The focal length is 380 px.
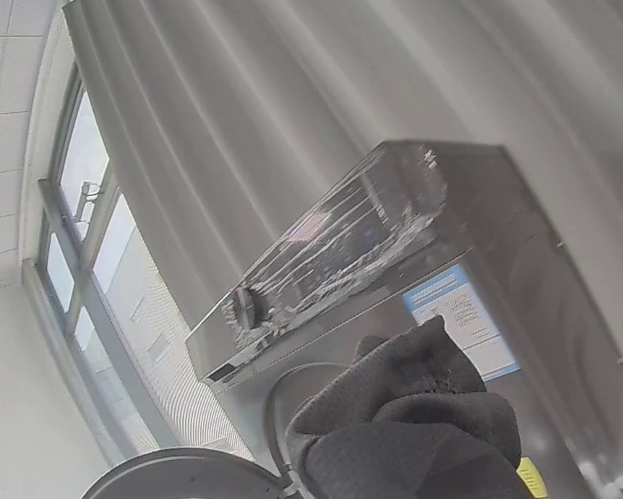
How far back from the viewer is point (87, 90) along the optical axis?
157.4 centimetres

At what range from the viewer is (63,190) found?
2.755 meters

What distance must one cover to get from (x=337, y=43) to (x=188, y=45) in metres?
0.584

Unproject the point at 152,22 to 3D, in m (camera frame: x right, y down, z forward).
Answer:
(-0.570, -0.794, 1.193)

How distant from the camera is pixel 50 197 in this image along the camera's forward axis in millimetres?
2808

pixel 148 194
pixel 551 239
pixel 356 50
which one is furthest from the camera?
pixel 148 194

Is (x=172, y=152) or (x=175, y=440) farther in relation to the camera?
(x=175, y=440)

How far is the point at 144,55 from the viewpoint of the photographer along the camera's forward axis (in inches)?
50.23

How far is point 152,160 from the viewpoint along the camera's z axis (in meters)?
1.319

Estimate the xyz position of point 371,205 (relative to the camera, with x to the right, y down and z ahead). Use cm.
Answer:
(5.5, -4.1, 34.2)

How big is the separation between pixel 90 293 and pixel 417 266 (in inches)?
117.37

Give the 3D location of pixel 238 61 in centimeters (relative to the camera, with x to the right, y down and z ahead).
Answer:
(-21.3, -52.3, 100.6)

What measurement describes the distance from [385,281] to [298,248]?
0.379 feet

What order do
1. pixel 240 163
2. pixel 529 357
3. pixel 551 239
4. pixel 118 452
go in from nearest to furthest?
pixel 529 357, pixel 551 239, pixel 240 163, pixel 118 452

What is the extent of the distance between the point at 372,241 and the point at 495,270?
0.117 metres

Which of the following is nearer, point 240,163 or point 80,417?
point 240,163

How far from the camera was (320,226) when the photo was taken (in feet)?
1.297

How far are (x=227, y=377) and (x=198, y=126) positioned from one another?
2.755 feet

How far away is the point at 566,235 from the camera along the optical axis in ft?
1.849

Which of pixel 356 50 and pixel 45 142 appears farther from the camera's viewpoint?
pixel 45 142

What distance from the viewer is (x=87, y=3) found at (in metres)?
1.530

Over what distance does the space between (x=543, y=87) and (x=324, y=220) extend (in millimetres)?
542

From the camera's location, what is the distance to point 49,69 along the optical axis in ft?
6.801
